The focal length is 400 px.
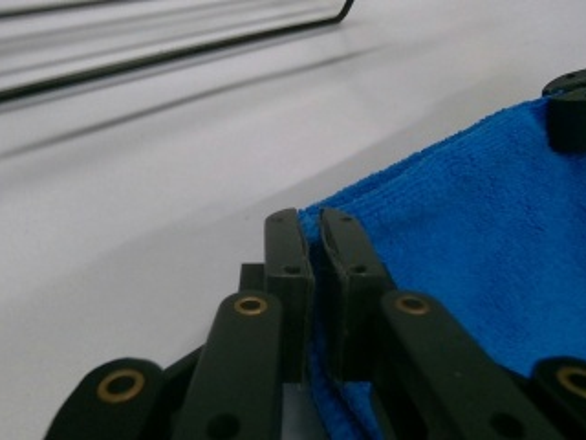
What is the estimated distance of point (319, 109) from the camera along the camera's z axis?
19.3 cm

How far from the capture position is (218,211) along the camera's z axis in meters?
0.147

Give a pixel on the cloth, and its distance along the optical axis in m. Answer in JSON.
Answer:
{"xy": [500, 239], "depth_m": 0.153}

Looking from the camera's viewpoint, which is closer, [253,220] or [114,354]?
[114,354]

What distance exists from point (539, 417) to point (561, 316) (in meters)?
0.128

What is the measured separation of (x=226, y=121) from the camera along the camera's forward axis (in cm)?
17.1

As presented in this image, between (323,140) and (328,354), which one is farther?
(323,140)

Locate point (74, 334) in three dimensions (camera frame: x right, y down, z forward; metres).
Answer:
(-0.064, 0.033, 0.112)

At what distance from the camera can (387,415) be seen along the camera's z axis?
0.228 feet

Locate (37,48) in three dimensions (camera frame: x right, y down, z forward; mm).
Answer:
(-107, -72, 159)

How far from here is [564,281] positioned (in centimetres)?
15.9

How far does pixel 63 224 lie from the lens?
4.98 inches

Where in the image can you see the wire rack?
(107, 55)

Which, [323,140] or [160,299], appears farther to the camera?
[323,140]

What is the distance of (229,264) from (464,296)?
0.083 m

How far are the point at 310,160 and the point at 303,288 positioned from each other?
104 mm

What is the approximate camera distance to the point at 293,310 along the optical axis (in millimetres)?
79

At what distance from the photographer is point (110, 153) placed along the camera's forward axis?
0.146 metres

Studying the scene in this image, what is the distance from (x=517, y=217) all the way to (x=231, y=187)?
11.0 centimetres
